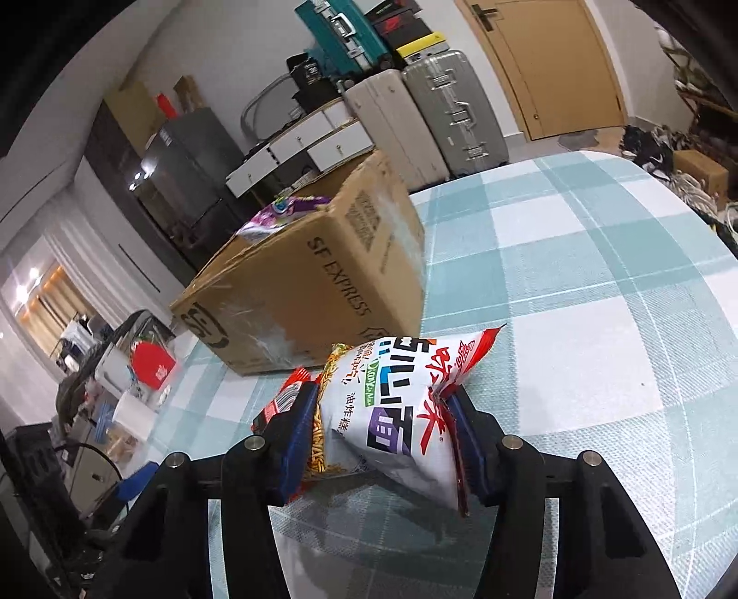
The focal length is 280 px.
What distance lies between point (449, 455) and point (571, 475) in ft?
0.144

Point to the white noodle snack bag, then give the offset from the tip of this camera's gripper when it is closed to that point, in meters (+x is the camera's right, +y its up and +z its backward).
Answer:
(397, 414), offset (0.004, 0.003, 0.033)

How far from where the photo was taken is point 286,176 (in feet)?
6.390

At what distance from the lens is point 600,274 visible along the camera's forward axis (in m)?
0.161

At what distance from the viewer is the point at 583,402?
118 millimetres

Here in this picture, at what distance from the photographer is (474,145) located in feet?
4.913

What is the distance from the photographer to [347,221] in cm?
14.5

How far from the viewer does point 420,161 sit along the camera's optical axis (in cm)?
165.3

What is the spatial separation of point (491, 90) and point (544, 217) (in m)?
2.241

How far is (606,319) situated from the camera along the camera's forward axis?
0.139m

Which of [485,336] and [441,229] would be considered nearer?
[485,336]

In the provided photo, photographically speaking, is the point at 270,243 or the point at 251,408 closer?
the point at 270,243

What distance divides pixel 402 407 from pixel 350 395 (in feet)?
0.073

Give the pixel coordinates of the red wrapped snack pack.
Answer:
[281, 400]

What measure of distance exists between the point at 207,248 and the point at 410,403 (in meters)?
2.884

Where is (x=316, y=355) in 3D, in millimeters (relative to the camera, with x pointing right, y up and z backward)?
(-52, -28, -219)

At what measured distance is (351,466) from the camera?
108mm

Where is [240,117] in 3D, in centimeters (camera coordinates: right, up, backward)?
(-124.5, 178.0, -178.2)

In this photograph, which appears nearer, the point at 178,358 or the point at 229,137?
the point at 178,358
